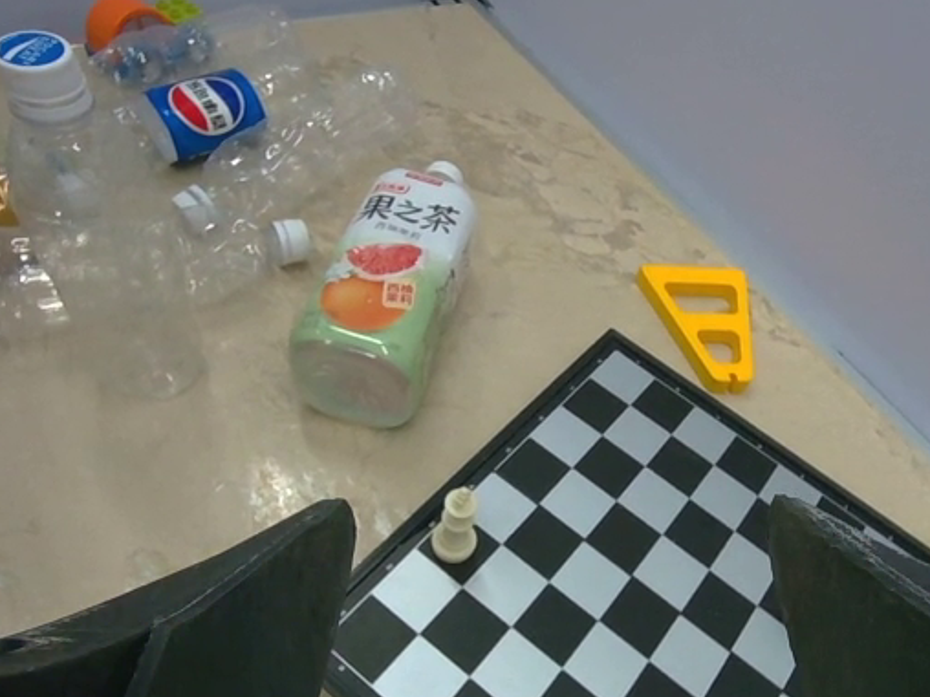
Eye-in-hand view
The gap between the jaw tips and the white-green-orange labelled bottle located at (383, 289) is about 13 in.
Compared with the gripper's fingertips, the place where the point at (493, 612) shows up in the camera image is lower.
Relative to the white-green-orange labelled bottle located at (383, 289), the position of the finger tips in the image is lower.
